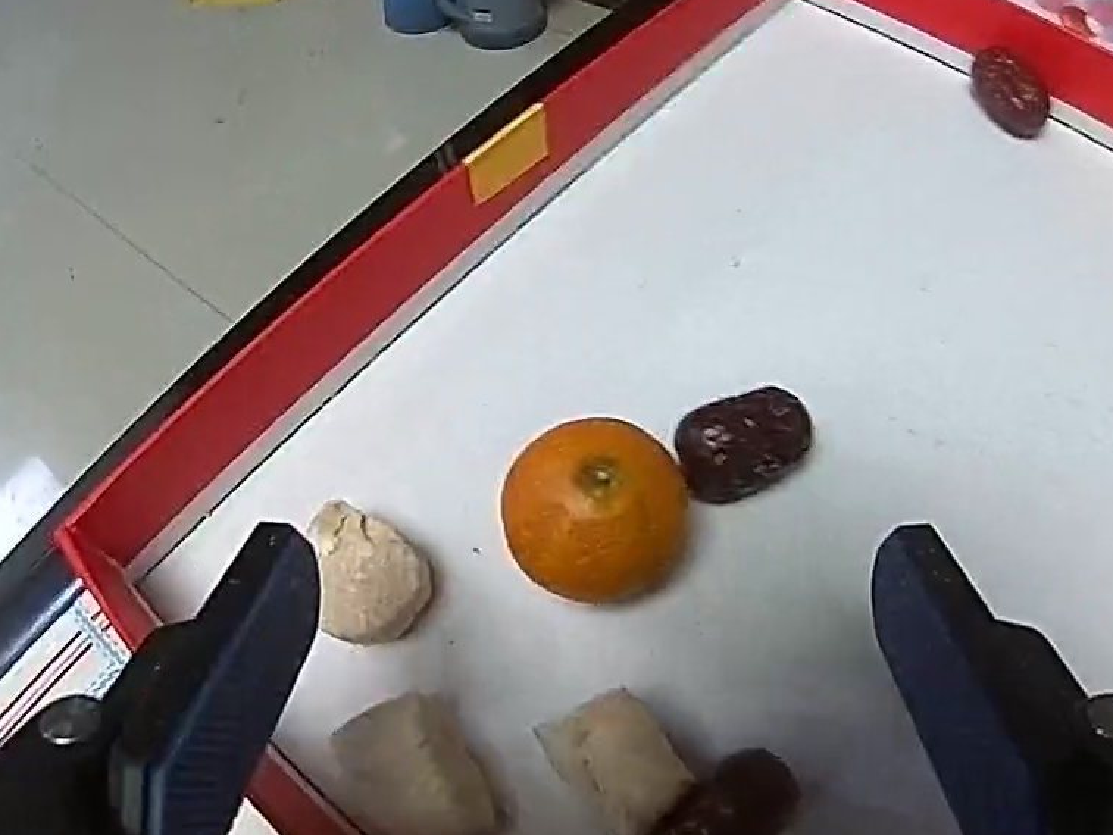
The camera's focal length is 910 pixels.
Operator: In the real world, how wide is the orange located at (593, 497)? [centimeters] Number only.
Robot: 3.1
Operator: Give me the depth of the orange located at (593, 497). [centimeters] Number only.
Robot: 14.3
